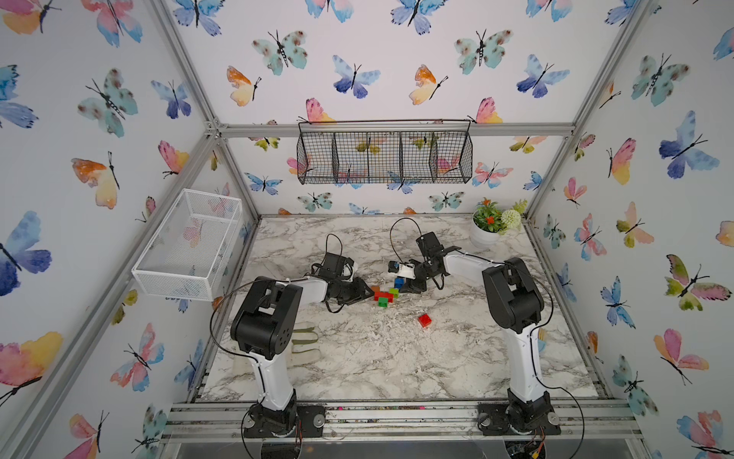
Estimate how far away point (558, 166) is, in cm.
104.6
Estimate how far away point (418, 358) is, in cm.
86.3
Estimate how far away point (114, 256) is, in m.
0.610
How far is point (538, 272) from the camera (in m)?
1.058
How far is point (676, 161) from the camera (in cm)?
64.5
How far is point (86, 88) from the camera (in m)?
0.579
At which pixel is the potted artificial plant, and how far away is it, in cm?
(490, 223), 100.8 cm
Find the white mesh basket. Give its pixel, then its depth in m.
(193, 244), 0.880 m
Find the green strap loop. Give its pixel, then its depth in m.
(301, 341), 0.890 m
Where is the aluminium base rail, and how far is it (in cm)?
(186, 423), 76.1 cm
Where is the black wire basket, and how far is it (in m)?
(341, 152), 1.002 m
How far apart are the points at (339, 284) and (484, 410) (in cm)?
51.9
